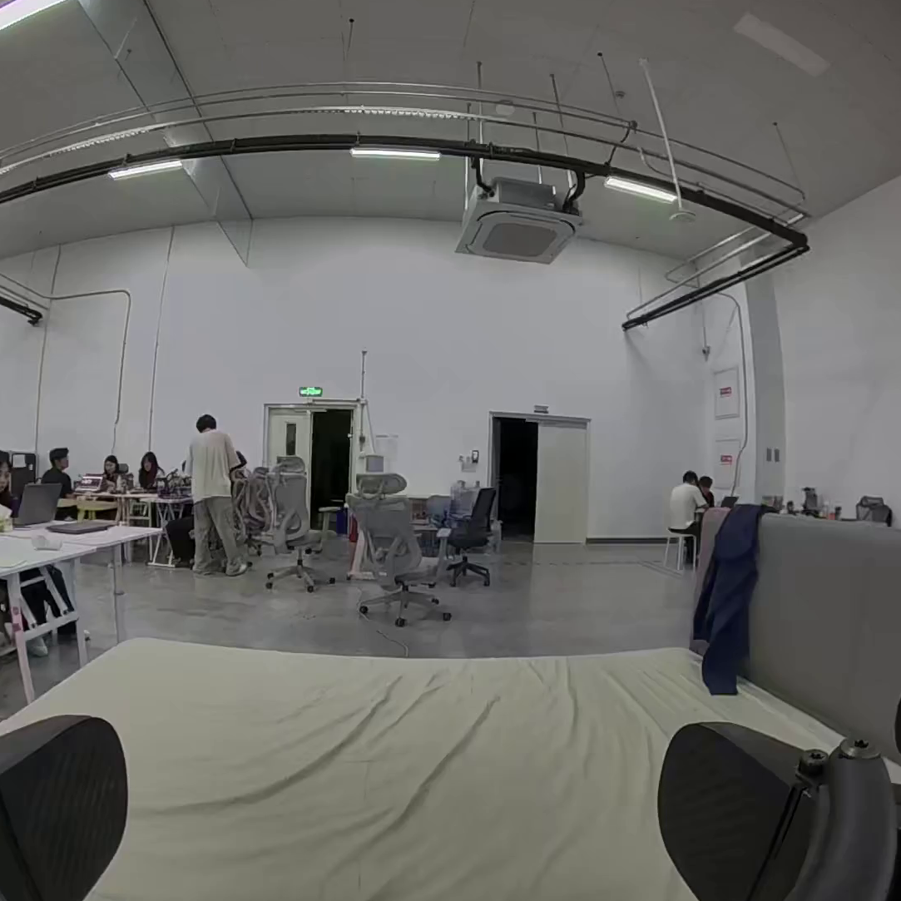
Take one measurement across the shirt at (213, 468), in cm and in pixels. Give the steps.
Actual size ≈ 69.2 cm
Opposite edges: (211, 429), (215, 497)
Size in pixels = √((215 - 211)² + (497 - 429)²) = 68 px
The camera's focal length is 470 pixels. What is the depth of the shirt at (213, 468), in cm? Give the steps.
Distance from the camera = focal length · actual size / size in pixels = 470 · 69.2 / 68 = 478.3 cm
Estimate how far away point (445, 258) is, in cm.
729.4
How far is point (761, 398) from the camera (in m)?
6.224
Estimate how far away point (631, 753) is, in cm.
85.0
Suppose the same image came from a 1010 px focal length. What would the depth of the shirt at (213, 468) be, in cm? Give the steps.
Distance from the camera = focal length · actual size / size in pixels = 1010 · 69.2 / 68 = 1027.8 cm
